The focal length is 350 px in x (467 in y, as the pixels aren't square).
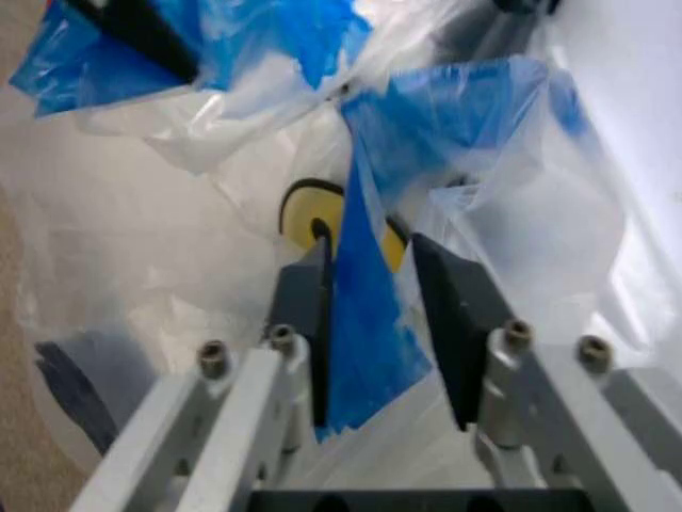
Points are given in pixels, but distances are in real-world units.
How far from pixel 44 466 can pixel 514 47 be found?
2.096ft

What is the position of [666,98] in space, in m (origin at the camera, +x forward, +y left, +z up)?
(0.190, -0.182, 0.066)

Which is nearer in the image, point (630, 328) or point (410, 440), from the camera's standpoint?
point (630, 328)

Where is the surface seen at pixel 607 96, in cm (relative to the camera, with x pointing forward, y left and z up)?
(20.1, -15.8, 7.1)

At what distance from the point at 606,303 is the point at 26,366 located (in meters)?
0.714

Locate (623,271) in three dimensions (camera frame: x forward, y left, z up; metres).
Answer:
(0.194, -0.162, -0.005)

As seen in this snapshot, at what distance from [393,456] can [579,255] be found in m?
0.168

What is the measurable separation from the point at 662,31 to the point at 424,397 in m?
0.217

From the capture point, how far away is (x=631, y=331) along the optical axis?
191 millimetres

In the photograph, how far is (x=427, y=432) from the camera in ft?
0.848

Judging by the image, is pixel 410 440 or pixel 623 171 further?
pixel 410 440

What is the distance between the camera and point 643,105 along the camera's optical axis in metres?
0.194

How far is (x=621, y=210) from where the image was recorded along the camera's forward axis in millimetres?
195

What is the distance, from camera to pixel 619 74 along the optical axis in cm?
19.9

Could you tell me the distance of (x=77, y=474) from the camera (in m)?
0.477

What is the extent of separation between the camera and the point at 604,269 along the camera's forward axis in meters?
0.198

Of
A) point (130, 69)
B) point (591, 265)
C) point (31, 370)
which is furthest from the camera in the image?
point (31, 370)

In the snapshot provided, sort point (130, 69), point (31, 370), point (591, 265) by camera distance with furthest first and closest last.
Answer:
1. point (31, 370)
2. point (591, 265)
3. point (130, 69)

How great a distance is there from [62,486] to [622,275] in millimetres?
630

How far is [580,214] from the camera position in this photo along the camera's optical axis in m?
0.204

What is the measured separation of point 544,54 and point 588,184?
0.066 meters

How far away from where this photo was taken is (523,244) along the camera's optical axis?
0.703ft
